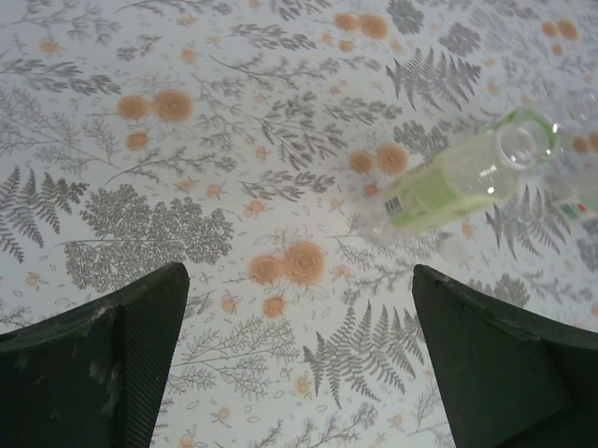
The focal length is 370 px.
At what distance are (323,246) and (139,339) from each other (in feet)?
1.008

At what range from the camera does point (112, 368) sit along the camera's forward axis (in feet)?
0.288

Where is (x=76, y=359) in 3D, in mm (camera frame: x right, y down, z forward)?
(-45, 28, 74)

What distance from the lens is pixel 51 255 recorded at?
1.093 ft

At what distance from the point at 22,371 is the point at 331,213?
363 millimetres

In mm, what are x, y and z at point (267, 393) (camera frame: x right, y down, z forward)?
(-27, 162, 351)

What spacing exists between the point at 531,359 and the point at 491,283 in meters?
0.418

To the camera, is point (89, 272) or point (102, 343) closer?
point (102, 343)

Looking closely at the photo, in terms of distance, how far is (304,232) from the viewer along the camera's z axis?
1.307 ft

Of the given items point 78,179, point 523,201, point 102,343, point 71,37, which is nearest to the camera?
point 102,343

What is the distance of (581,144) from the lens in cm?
53.9

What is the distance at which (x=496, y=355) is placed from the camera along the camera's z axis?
8.6 centimetres

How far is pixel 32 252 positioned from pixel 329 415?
320mm

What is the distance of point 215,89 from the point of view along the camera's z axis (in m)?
0.413

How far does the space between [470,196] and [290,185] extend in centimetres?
20.0

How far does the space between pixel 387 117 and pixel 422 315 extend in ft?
1.223

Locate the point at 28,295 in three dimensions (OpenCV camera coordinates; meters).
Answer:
(-0.237, 0.063, 0.321)

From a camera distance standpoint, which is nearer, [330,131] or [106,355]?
[106,355]

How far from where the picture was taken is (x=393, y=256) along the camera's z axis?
1.372ft

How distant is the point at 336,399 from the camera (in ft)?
1.197

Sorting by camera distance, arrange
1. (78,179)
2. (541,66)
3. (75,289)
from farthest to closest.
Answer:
(541,66), (78,179), (75,289)

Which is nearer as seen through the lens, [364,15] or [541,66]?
[364,15]

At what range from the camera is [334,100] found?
449mm
